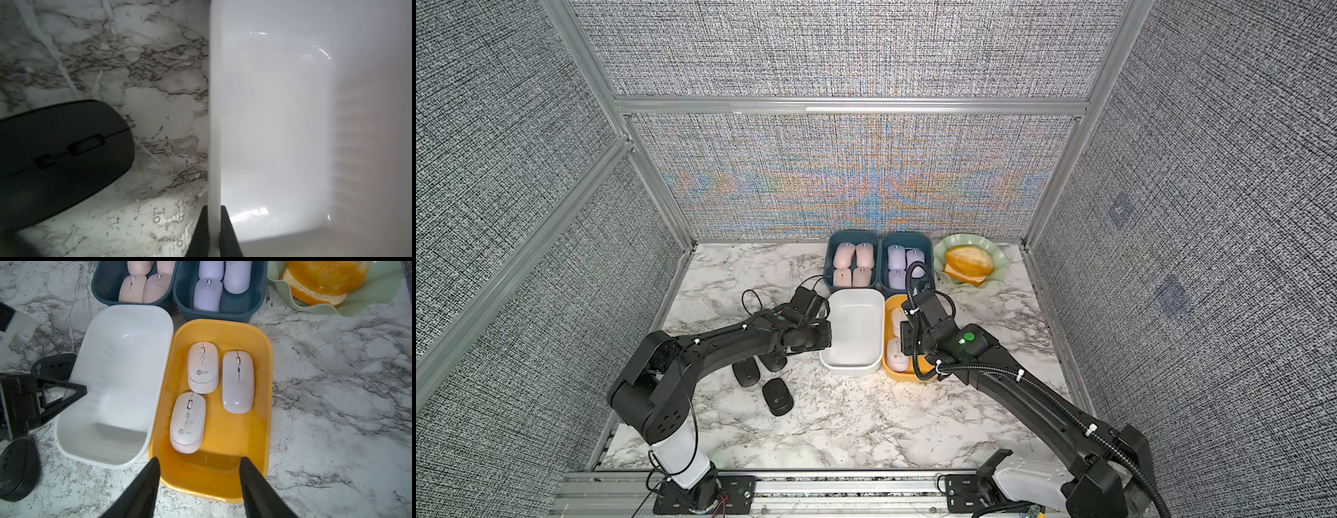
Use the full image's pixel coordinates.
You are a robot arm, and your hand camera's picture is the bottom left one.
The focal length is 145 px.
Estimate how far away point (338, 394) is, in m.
0.262
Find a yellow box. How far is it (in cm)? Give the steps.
Location: (265, 417)
Opposite edges: (159, 398), (270, 420)
Size in pixels = √((270 - 159)² + (420 - 398)²) = 113 px
Physical size ≈ 16.0 cm
Depth = focal length · physical size / size in pixels = 145 · 16.0 / 113 = 20.5 cm
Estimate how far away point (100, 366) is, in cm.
29.3
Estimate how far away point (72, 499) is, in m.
0.254
